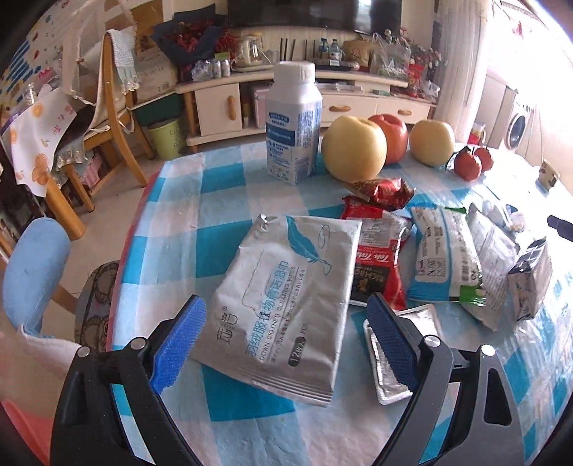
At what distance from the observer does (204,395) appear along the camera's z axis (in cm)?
10.9

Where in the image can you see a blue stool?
(34,265)

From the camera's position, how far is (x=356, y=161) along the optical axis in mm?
214

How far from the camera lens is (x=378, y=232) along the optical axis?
0.572ft

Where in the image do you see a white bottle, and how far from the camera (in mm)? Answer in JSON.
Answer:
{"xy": [294, 121], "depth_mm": 189}

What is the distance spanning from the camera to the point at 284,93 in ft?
0.571

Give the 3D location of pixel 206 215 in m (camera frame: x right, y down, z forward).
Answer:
(-0.084, -0.023, 0.217)

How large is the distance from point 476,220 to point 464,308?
0.360ft

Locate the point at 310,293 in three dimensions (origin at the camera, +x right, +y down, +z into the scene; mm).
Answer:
(14, 36, 139)

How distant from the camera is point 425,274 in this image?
14.9 centimetres

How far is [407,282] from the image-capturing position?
16.0 centimetres

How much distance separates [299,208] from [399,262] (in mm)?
111

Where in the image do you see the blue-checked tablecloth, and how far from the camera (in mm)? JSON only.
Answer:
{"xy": [201, 251], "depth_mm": 187}

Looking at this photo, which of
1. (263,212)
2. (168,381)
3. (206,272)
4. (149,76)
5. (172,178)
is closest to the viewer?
(168,381)

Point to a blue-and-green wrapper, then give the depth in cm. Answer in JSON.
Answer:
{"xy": [440, 258], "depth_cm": 14.7}

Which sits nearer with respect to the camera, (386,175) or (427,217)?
(427,217)

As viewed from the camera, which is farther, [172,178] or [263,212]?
[172,178]

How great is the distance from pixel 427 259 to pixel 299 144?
162mm

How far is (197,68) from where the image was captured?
2.622 feet

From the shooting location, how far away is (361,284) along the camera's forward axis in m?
0.152

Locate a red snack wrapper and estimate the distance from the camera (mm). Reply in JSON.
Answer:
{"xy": [376, 265], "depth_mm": 155}

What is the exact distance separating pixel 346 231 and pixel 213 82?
1140 mm

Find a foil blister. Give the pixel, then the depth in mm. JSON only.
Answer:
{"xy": [385, 380], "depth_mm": 111}
